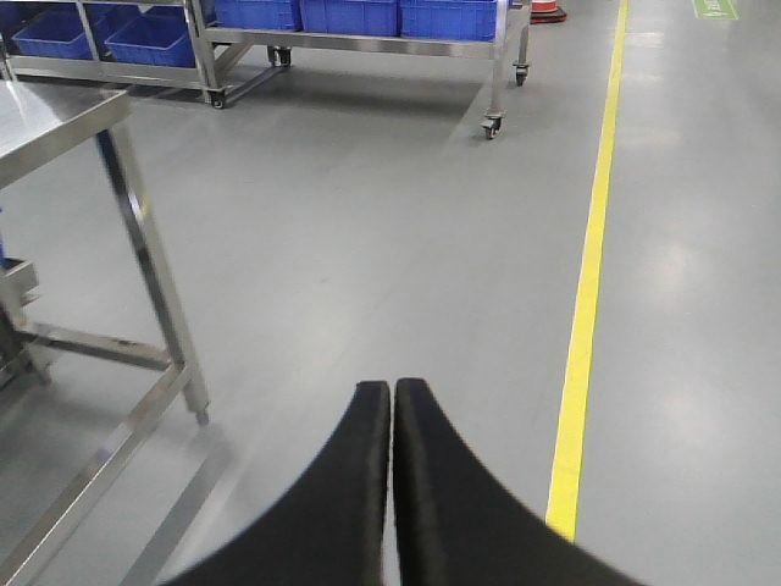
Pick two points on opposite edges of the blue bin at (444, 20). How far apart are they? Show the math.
Real span ≈ 41.6 cm
Endpoints: (402, 20), (496, 20)
Span in pixels = 496 - 402 = 94 px
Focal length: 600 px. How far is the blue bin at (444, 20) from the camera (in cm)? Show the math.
Depth = focal length × real span / span in pixels = 600 × 41.6 / 94 = 265.5 cm
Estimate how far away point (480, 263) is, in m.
1.923
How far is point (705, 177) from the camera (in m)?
2.349
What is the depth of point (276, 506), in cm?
7.3
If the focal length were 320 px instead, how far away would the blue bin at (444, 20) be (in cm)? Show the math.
Depth = focal length × real span / span in pixels = 320 × 41.6 / 94 = 141.6 cm
